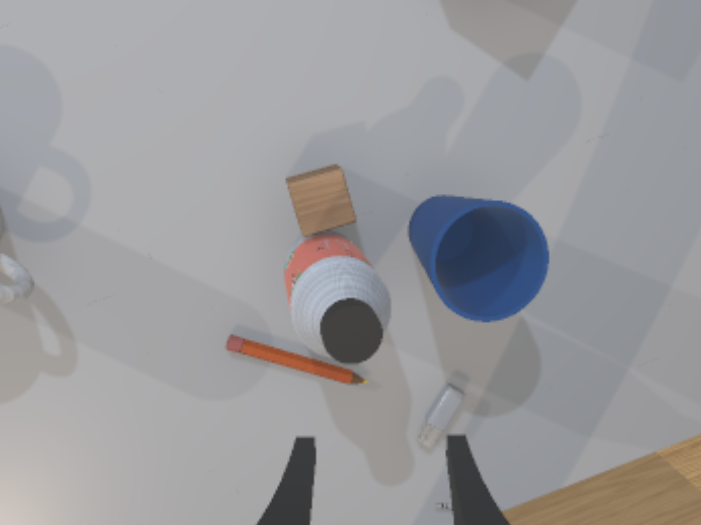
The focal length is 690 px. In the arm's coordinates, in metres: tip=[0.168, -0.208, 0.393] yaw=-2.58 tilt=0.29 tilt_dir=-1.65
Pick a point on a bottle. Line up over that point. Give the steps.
Bottle: at (335, 296)
Where the gripper would land: (290, 206)
Gap right in the picture ≈ 0.016 m
Gap up in the picture ≈ -0.030 m
Picture right, in the arm's axes = (cos(yaw), sin(yaw)) = (cos(-2.58), sin(-2.58)) = (-0.846, -0.533)
Picture up, in the arm's axes = (-sin(yaw), cos(yaw)) = (0.533, -0.846)
Move = gap right × picture right + gap up × picture up = 0.016 × (-0.846, -0.533) + (-0.030) × (0.533, -0.846) = (-0.030, 0.017) m
Goal = tip + move = (0.168, -0.208) + (-0.030, 0.017) = (0.138, -0.191) m
Distance to move = √((-0.030)² + 0.017²) = 0.034 m
Already lined up (within 0.02 m)? 0.034 ≥ 0.02, so no
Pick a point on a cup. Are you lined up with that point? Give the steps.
Cup: at (479, 254)
Where the gripper would land: (290, 206)
Gap right in the picture ≈ 0.124 m
Gap up in the picture ≈ -0.034 m
Picture right, in the arm's axes = (cos(yaw), sin(yaw)) = (cos(-2.58), sin(-2.58)) = (-0.846, -0.533)
Picture up, in the arm's axes = (-sin(yaw), cos(yaw)) = (0.533, -0.846)
Move = gap right × picture right + gap up × picture up = 0.124 × (-0.846, -0.533) + (-0.034) × (0.533, -0.846) = (-0.123, -0.037) m
Goal = tip + move = (0.168, -0.208) + (-0.123, -0.037) = (0.045, -0.245) m
Distance to move = √((-0.123)² + (-0.037)²) = 0.128 m
Lined up (within 0.02 m)? 0.128 ≥ 0.02, so no
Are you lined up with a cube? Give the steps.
Cube: at (321, 199)
Where the gripper would land: (290, 206)
Gap right in the picture ≈ 0.018 m
Gap up in the picture ≈ 0.009 m
Picture right, in the arm's axes = (cos(yaw), sin(yaw)) = (cos(-2.58), sin(-2.58)) = (-0.846, -0.533)
Picture up, in the arm's axes = (-sin(yaw), cos(yaw)) = (0.533, -0.846)
Move = gap right × picture right + gap up × picture up = 0.018 × (-0.846, -0.533) + 0.009 × (0.533, -0.846) = (-0.010, -0.017) m
Goal = tip + move = (0.168, -0.208) + (-0.010, -0.017) = (0.158, -0.225) m
Distance to move = √((-0.010)² + (-0.017)²) = 0.01972 m
Lined up (within 0.02 m)? 0.01972 < 0.02, so yes
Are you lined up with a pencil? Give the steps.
Pencil: at (292, 359)
Where the gripper would land: (290, 206)
Gap right in the picture ≈ -0.002 m
Gap up in the picture ≈ -0.103 m
Picture right, in the arm's axes = (cos(yaw), sin(yaw)) = (cos(-2.58), sin(-2.58)) = (-0.846, -0.533)
Picture up, in the arm's axes = (-sin(yaw), cos(yaw)) = (0.533, -0.846)
Move = gap right × picture right + gap up × picture up = -0.002 × (-0.846, -0.533) + (-0.103) × (0.533, -0.846) = (-0.053, 0.088) m
Goal = tip + move = (0.168, -0.208) + (-0.053, 0.088) = (0.115, -0.120) m
Distance to move = √((-0.053)² + 0.088²) = 0.103 m
Lined up (within 0.02 m)? 0.103 ≥ 0.02, so no
